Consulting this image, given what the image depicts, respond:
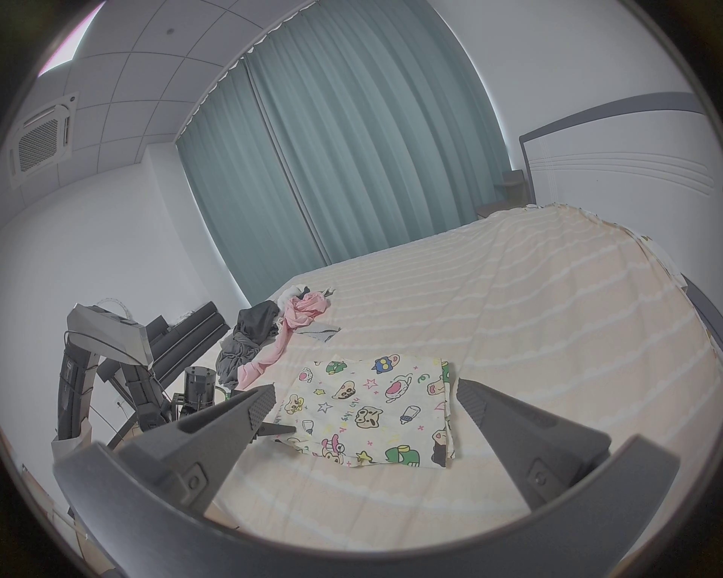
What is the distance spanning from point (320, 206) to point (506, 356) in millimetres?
1719

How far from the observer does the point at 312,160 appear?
1453 millimetres

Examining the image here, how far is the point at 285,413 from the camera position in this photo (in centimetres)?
33.7

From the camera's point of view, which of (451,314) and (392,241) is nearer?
(451,314)

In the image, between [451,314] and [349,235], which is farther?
[349,235]

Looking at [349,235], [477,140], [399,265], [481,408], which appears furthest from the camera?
[349,235]

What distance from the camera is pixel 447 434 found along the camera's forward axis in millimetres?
209

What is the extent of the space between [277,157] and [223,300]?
1.900 m

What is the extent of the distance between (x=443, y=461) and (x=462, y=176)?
5.364 ft

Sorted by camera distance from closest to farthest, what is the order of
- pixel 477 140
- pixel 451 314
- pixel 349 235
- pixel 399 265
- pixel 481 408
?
pixel 481 408 < pixel 451 314 < pixel 399 265 < pixel 477 140 < pixel 349 235

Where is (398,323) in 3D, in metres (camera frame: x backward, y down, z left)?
(-0.537, 0.096, -0.105)

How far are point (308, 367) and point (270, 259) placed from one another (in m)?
1.948

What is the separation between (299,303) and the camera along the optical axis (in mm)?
788

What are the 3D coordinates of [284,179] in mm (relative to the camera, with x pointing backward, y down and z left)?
(-1595, -1021, 711)

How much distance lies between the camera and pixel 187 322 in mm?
1823

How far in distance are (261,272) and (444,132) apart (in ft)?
7.668

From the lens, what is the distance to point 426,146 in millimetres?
1175

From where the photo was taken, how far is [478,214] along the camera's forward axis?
51.74 inches

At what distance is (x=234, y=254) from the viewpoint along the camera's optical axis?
223.8 cm

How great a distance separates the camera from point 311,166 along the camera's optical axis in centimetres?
148.5

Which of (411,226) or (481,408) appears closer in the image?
(481,408)

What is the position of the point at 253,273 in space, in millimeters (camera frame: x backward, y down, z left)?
(-2281, -202, 1368)

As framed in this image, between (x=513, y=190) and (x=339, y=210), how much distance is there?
1.356 meters
